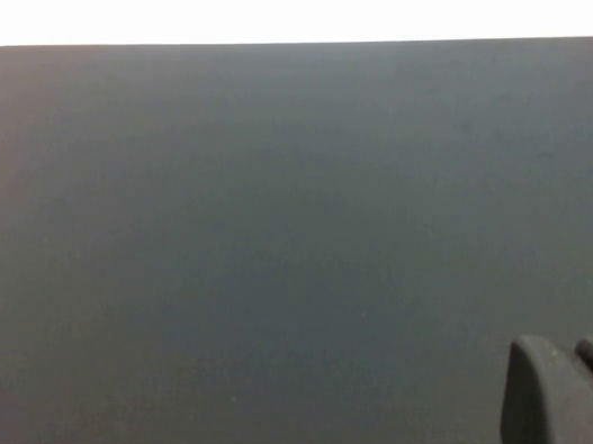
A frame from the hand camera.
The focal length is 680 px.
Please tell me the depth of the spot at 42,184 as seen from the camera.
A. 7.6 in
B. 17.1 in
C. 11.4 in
B
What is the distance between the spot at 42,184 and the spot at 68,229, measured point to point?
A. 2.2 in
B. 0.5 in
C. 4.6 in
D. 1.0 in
A
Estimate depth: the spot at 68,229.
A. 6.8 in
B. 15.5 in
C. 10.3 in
B
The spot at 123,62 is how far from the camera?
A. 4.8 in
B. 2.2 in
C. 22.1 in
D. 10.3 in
C
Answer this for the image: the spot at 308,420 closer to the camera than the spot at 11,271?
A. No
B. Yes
B
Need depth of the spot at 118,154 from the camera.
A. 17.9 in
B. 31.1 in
A
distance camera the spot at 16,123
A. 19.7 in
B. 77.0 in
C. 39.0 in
A
